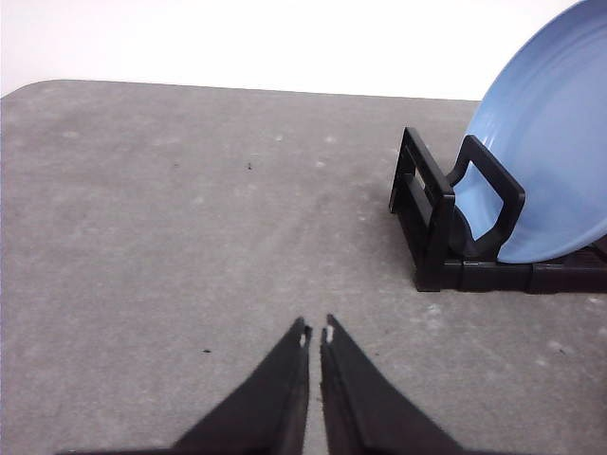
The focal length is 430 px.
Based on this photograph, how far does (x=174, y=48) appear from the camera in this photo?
0.68m

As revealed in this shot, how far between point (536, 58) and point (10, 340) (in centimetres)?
43.3

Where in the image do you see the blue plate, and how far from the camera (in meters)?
[550, 142], 0.337 meters

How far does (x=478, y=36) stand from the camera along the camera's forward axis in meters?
0.67

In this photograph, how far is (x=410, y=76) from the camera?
70.4 cm

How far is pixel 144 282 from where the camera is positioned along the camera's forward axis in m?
0.30

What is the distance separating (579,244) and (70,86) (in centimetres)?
70.3

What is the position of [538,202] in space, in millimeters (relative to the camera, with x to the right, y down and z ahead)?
(168, -19, 328)

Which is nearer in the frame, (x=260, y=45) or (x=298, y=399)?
(x=298, y=399)

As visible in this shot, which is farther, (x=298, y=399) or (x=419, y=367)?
(x=419, y=367)

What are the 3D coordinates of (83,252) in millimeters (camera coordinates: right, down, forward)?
(-174, 19, 326)

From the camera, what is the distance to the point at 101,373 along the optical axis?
23.8 centimetres

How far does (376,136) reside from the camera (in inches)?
22.39

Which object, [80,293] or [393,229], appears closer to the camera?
[80,293]

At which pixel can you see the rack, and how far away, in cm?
[446, 223], 28.3 cm

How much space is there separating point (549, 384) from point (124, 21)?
0.71 m

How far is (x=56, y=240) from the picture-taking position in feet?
1.10

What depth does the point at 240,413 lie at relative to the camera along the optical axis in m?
0.08

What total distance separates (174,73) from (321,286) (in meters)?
0.54
